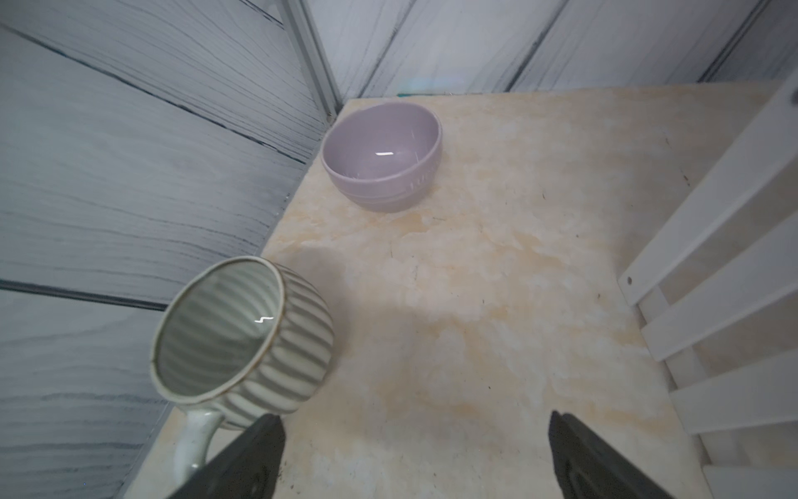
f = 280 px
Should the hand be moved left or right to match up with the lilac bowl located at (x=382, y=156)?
Left.
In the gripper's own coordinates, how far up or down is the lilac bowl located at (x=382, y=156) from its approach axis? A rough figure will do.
4 cm up.
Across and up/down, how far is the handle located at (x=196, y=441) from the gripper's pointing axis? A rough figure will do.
10 cm to the left / 5 cm down.
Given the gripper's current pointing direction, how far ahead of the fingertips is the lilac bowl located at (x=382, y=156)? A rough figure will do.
27 cm.
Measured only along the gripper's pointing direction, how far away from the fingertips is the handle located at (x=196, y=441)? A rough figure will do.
2 cm.
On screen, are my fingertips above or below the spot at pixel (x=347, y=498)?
Above.
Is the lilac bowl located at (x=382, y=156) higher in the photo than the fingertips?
Yes.
